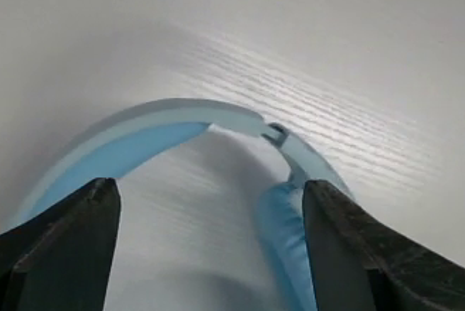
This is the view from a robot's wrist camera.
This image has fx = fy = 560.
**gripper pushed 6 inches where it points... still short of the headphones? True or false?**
false

